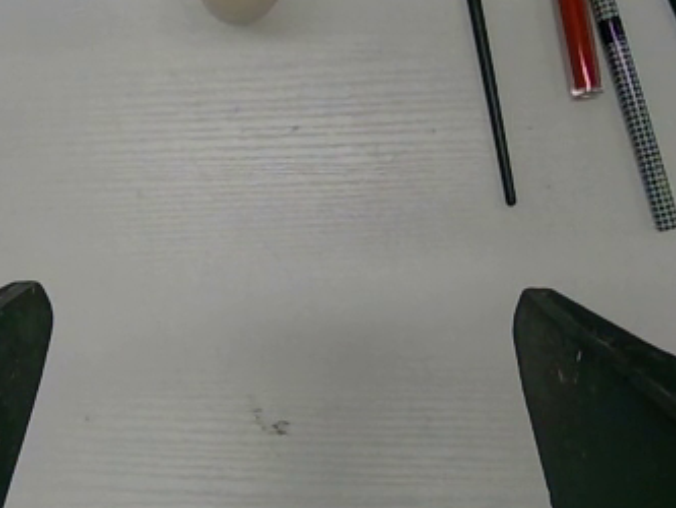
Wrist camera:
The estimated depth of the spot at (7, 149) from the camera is 34.5 centimetres.
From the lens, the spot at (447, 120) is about 34.5 centimetres away.
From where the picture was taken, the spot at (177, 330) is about 34.6 centimetres away.
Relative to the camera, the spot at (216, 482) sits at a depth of 34.7 centimetres.
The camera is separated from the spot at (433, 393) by 34.6 centimetres.
